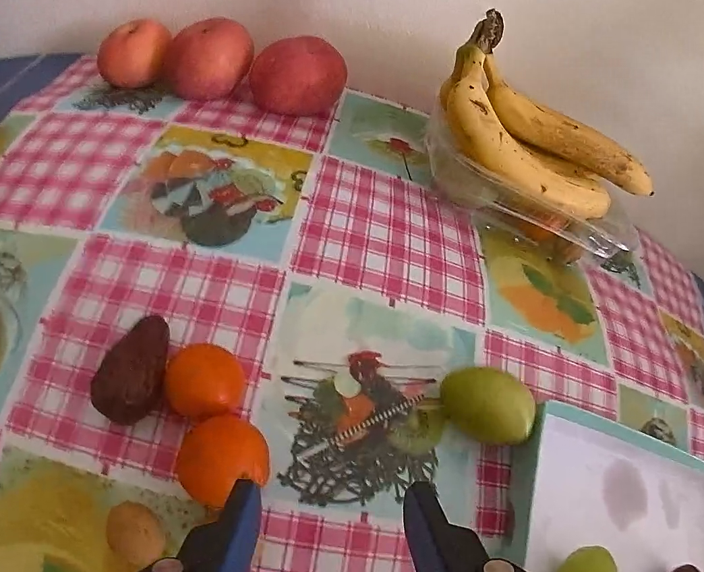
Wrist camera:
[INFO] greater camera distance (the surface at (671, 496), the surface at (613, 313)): the surface at (613, 313)
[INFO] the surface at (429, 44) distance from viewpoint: 342 mm
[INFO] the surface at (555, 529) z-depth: 184 mm
